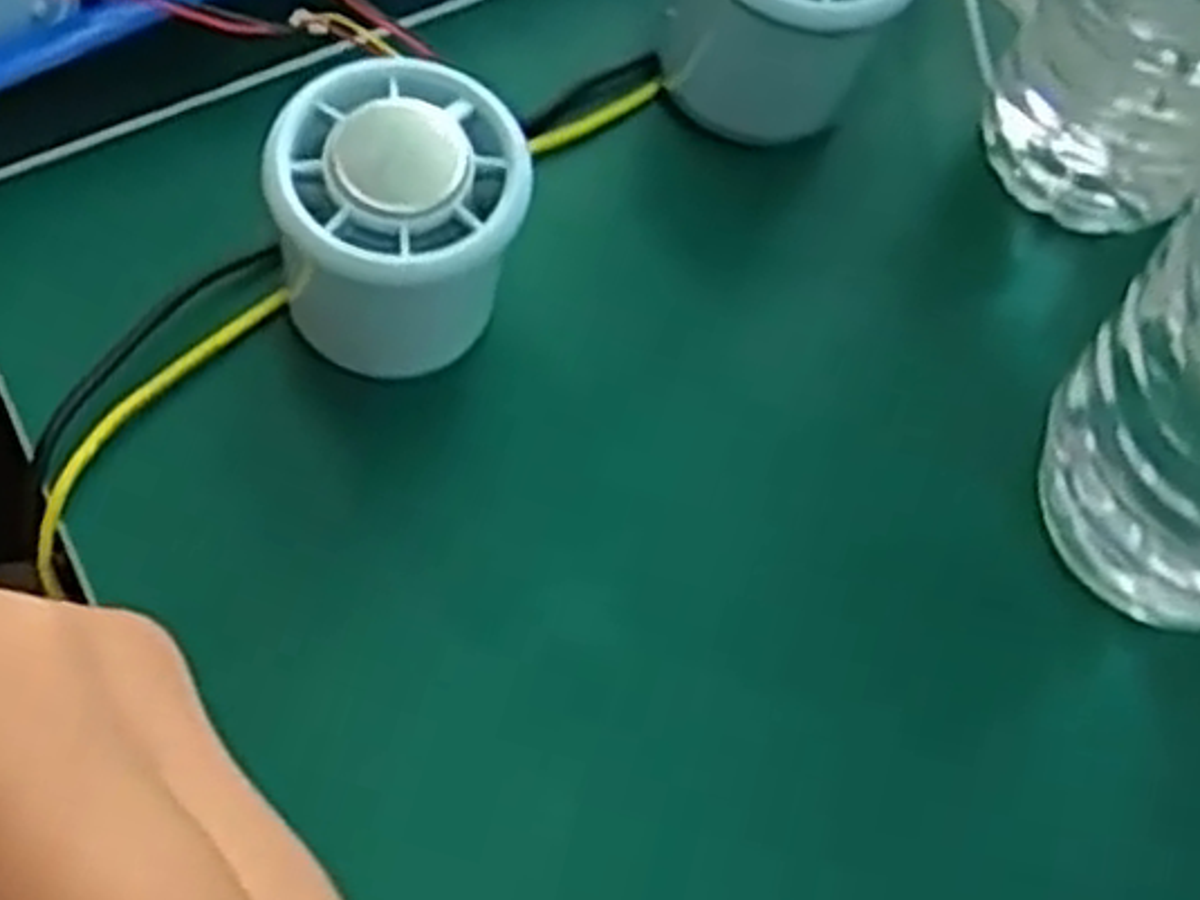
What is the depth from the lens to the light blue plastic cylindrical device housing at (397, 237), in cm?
33.8
